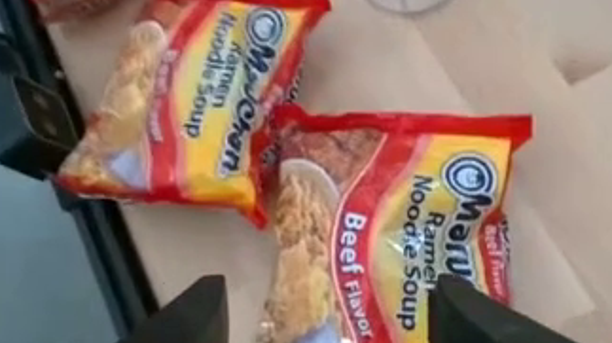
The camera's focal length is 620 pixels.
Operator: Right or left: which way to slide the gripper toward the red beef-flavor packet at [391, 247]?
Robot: Right.
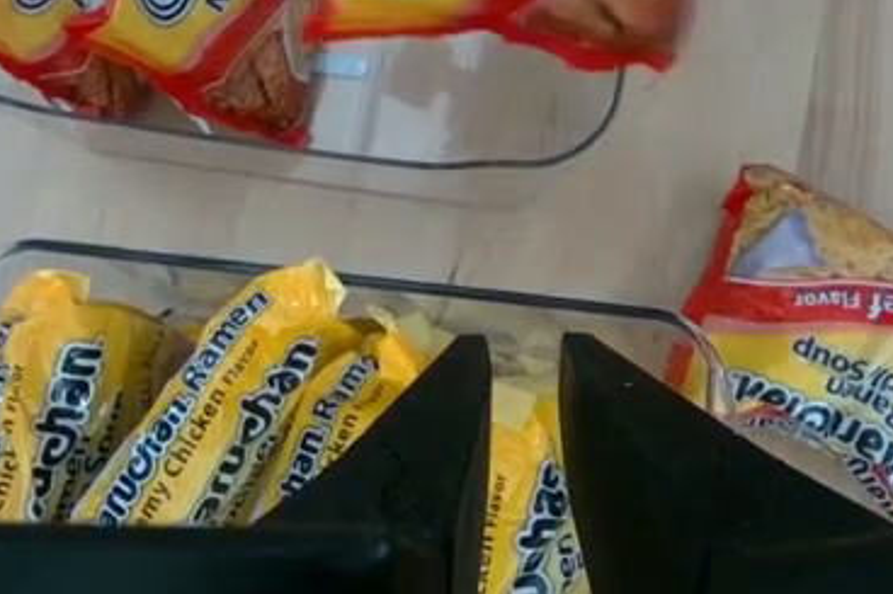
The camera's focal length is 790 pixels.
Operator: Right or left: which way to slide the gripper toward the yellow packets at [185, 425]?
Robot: Left.
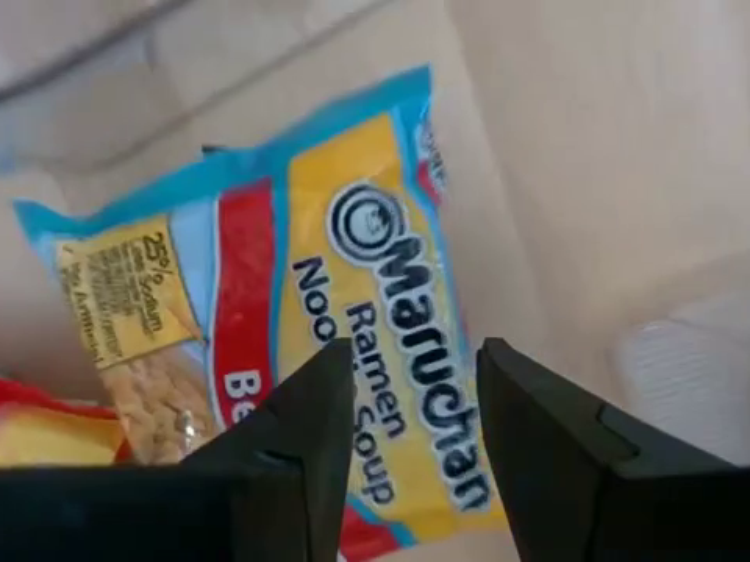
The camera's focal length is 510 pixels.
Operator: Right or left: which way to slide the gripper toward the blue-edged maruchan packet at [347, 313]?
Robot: Left.
